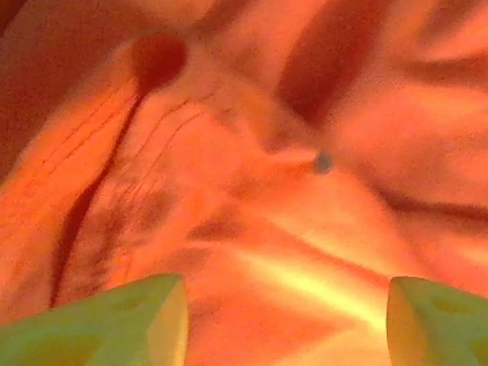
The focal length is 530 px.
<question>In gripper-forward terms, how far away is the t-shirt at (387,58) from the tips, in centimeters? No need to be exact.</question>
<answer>roughly 10 centimeters</answer>
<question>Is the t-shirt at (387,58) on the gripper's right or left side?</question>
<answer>right</answer>
